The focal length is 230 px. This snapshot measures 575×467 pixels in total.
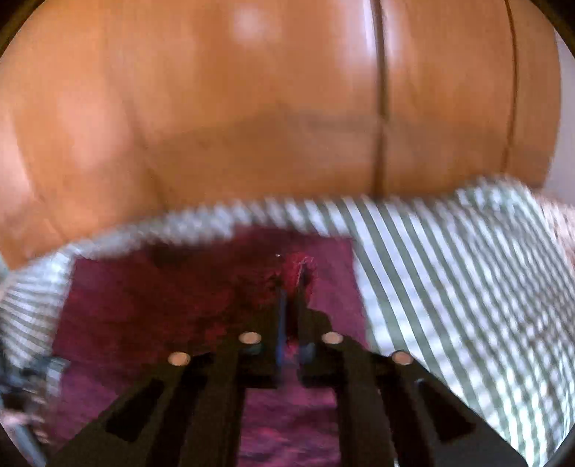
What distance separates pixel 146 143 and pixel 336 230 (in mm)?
325

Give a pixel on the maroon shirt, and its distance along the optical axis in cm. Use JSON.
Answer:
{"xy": [169, 305], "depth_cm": 22.2}

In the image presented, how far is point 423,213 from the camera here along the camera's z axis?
32.8 centimetres

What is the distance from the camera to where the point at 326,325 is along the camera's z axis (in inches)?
3.28

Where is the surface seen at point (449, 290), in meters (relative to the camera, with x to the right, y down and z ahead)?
(0.206, 0.070, 0.228)

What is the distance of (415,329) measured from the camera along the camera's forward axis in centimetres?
19.8

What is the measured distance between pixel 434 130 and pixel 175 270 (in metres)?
0.470

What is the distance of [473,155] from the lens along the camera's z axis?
0.347 m

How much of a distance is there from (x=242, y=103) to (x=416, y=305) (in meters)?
0.343

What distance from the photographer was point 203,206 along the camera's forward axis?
14.98 inches

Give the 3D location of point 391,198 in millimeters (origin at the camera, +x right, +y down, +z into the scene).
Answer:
(190, -65, 381)

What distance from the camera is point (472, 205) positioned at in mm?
341

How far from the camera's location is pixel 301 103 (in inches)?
11.30

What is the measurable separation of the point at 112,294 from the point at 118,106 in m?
0.282

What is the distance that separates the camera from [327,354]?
0.228 feet

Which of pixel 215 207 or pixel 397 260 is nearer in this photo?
pixel 397 260

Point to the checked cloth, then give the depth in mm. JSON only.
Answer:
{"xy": [454, 287], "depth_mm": 231}

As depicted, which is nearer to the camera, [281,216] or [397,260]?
[397,260]

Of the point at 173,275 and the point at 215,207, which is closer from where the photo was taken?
the point at 173,275
